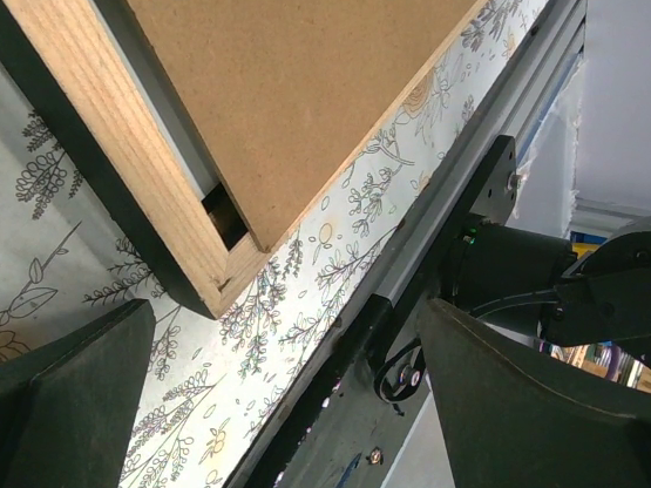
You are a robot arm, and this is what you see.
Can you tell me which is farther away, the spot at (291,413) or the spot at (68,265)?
spot at (291,413)
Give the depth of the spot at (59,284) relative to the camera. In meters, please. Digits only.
0.126
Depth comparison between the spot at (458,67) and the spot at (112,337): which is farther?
spot at (458,67)
